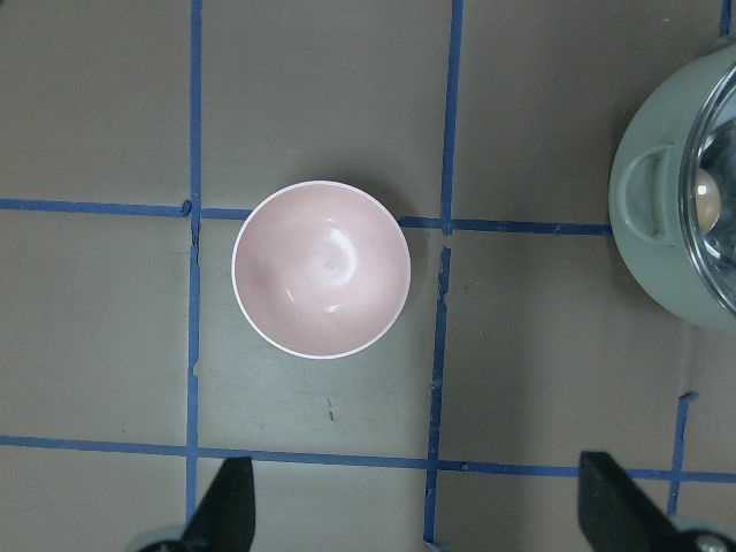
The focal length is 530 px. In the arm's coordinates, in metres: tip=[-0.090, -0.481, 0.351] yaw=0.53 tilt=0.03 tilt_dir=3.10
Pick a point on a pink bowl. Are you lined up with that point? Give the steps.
Pink bowl: pixel (323, 269)
Spot straight below the gripper: (395, 315)
Error right in the picture ~ -0.067 m
Error up in the picture ~ 0.034 m
Picture right, in the arm's axes = (cos(yaw), sin(yaw)) = (cos(0.53), sin(0.53)) = (0.863, 0.506)
Picture up, in the arm's axes = (-sin(yaw), cos(yaw)) = (-0.506, 0.863)
Move = error right * picture right + error up * picture up = -0.067 * (0.863, 0.506) + 0.034 * (-0.506, 0.863) = (-0.075, -0.005) m
Target = tip + move = (-0.090, -0.481) + (-0.075, -0.005) = (-0.165, -0.486) m
Length of the move = sqrt((-0.075)**2 + (-0.005)**2) = 0.075 m
Lined up (within 0.02 m)? 0.075 >= 0.02, so no
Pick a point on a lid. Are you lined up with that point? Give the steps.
Lid: pixel (708, 169)
Spot straight below the gripper: (395, 315)
Error right in the picture ~ 0.267 m
Error up in the picture ~ 0.122 m
Picture right, in the arm's axes = (cos(yaw), sin(yaw)) = (cos(0.53), sin(0.53)) = (0.863, 0.506)
Picture up, in the arm's axes = (-sin(yaw), cos(yaw)) = (-0.506, 0.863)
Move = error right * picture right + error up * picture up = 0.267 * (0.863, 0.506) + 0.122 * (-0.506, 0.863) = (0.169, 0.240) m
Target = tip + move = (-0.090, -0.481) + (0.169, 0.240) = (0.079, -0.241) m
Length of the move = sqrt(0.169**2 + 0.240**2) = 0.294 m
Lined up (within 0.02 m)? 0.294 >= 0.02, so no
